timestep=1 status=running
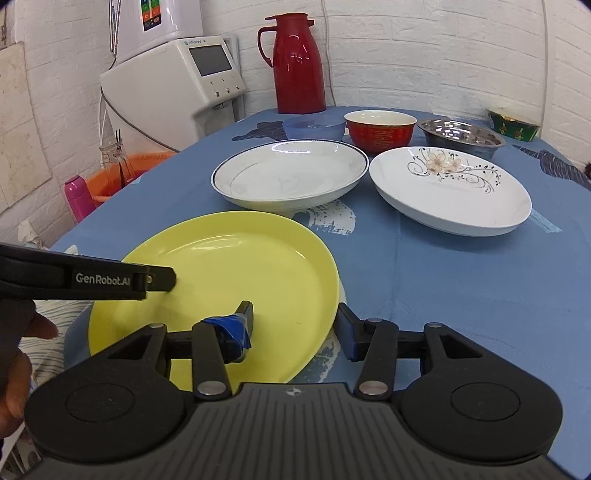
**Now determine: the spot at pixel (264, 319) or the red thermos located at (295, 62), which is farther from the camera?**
red thermos located at (295, 62)

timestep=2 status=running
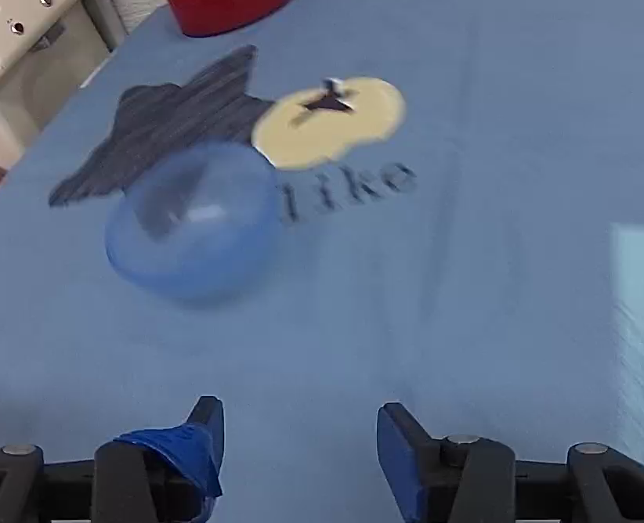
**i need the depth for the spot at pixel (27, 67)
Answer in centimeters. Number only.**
62

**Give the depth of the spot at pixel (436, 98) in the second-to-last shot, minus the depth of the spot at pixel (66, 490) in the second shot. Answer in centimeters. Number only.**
55

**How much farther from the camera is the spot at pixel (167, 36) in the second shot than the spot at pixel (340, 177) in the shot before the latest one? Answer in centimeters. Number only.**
29

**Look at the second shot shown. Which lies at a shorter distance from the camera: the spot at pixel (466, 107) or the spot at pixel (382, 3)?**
spot at pixel (466, 107)

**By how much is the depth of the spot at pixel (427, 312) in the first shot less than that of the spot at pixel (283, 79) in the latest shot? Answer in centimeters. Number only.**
29

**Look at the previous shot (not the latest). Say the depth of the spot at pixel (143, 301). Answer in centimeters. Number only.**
16

